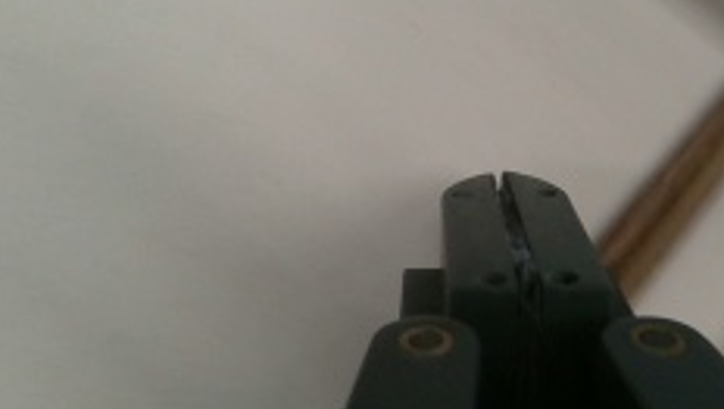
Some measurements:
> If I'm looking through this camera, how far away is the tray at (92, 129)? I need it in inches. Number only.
5.0
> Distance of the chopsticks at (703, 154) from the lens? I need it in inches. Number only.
4.4
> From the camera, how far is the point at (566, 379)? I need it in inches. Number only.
3.0
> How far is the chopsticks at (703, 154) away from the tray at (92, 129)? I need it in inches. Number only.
4.3
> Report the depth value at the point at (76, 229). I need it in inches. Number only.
5.0
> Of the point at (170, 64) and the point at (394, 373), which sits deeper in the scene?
point at (170, 64)
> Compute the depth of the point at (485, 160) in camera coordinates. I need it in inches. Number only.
4.7
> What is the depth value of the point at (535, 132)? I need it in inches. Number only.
4.6
